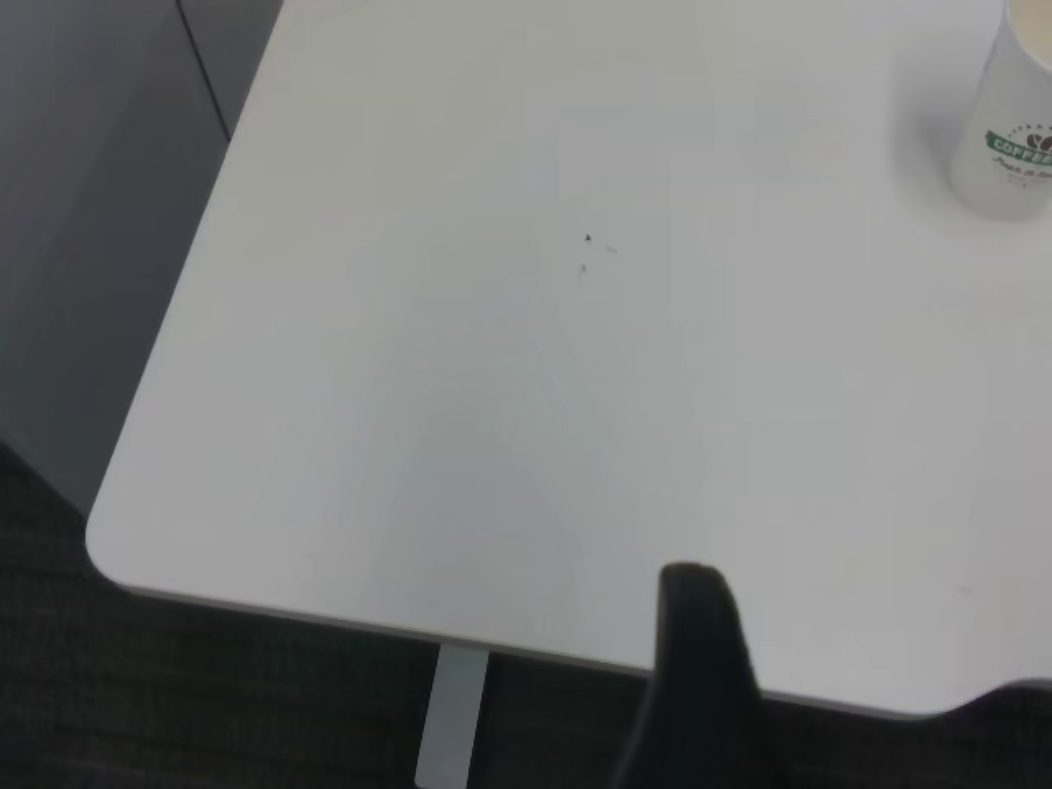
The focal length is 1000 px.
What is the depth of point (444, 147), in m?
0.60
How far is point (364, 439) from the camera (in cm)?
51.4
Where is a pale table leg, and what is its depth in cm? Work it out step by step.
Position in the image: (447, 743)
Endpoints: (427, 714), (476, 723)
Apparent size = √((476 − 427)² + (723 − 714)²) = 50 px
Actual size ≈ 5.8 cm
Distance = focal length × actual size ÷ apparent size = 1000 × 5.8 ÷ 50 = 116.0 cm
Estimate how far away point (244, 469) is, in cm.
50.6
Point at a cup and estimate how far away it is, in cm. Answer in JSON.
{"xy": [1003, 160], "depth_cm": 53.7}
